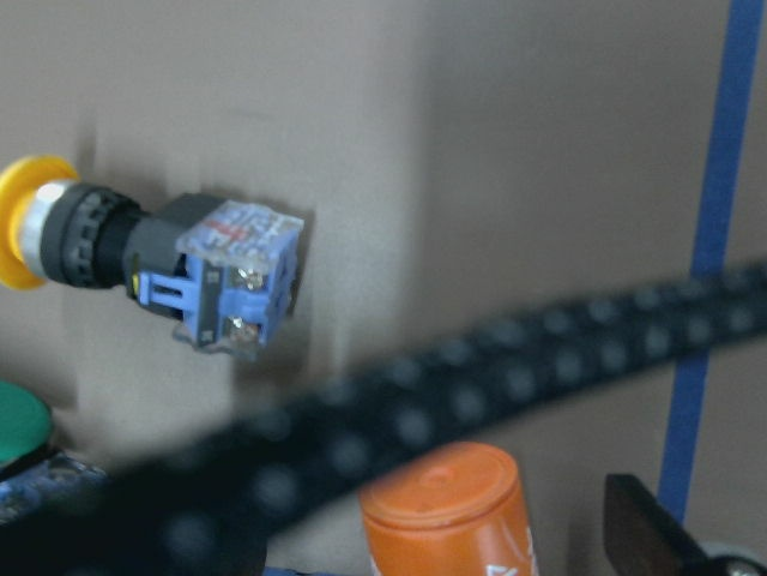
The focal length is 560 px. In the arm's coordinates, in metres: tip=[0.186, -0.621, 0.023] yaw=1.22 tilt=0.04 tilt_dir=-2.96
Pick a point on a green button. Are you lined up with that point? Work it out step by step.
Green button: pixel (25, 417)
Going straight down, the gripper lands at: (429, 489)
Gap right in the picture ≈ -0.128 m
Gap up in the picture ≈ 0.018 m
Picture right, in the arm's axes = (cos(yaw), sin(yaw)) = (cos(1.22), sin(1.22)) = (0.344, 0.939)
Picture up, in the arm's axes = (-sin(yaw), cos(yaw)) = (-0.939, 0.344)
Move = gap right × picture right + gap up × picture up = -0.128 × (0.344, 0.939) + 0.018 × (-0.939, 0.344) = (-0.061, -0.114) m
Target = tip + move = (0.186, -0.621) + (-0.061, -0.114) = (0.125, -0.735) m
Length of the move = √((-0.061)² + (-0.114)²) = 0.129 m
Lined up (within 0.02 m)? 0.129 ≥ 0.02, so no
